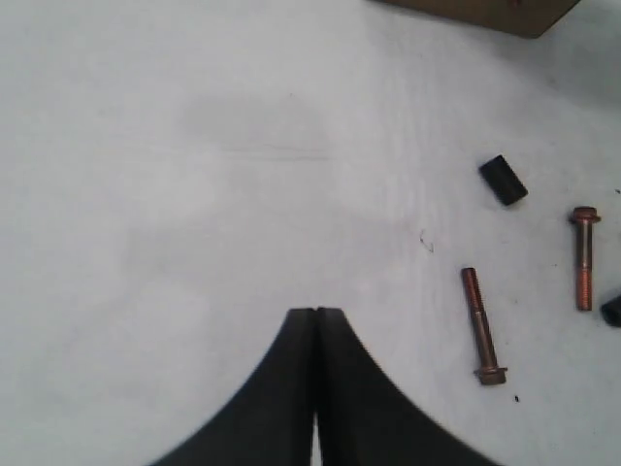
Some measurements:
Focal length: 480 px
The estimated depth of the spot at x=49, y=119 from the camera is 29.9 cm.
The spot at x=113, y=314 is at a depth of 27.9 cm.
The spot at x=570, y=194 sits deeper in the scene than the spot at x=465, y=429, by 6.4 cm.
